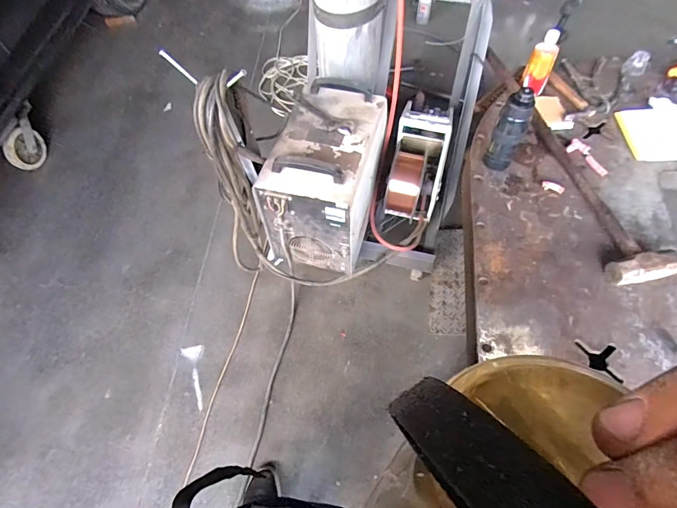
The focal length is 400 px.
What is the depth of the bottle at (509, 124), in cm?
107.1
